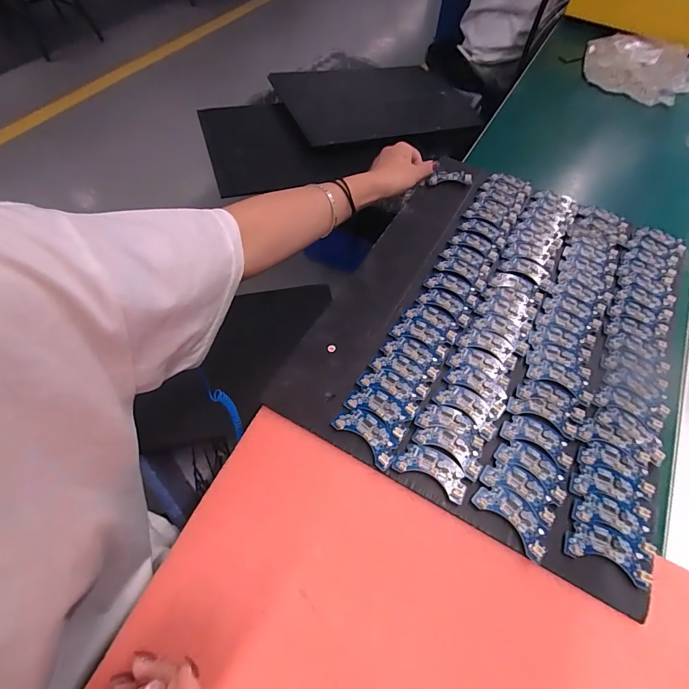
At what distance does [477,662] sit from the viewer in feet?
0.935

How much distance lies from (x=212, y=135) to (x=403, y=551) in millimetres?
1075

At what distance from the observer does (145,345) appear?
0.278 metres

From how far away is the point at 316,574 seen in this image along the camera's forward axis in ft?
1.004

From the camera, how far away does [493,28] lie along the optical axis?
1.233 metres

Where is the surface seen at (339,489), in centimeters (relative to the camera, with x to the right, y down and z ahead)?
(-0.4, 12.9, 33.9)

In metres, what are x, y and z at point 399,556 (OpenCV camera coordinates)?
(0.045, 0.174, 0.312)

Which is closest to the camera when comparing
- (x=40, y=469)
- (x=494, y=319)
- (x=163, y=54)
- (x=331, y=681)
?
(x=40, y=469)

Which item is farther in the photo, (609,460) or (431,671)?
(609,460)

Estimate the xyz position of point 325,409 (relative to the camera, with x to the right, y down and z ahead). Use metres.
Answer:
(-0.018, 0.063, 0.373)

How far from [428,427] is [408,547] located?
0.341ft

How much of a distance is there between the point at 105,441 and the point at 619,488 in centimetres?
42.4

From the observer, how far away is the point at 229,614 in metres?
0.289

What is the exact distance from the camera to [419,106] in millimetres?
963

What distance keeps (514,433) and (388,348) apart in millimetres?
146

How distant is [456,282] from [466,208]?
14.2 cm

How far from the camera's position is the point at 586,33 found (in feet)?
2.823

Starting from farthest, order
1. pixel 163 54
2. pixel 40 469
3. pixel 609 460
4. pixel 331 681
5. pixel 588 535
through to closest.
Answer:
pixel 163 54 > pixel 609 460 > pixel 588 535 > pixel 331 681 > pixel 40 469

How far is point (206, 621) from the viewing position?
0.287 metres

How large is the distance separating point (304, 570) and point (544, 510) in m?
0.207

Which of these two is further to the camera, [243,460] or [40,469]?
[243,460]

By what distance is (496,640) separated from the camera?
0.955ft
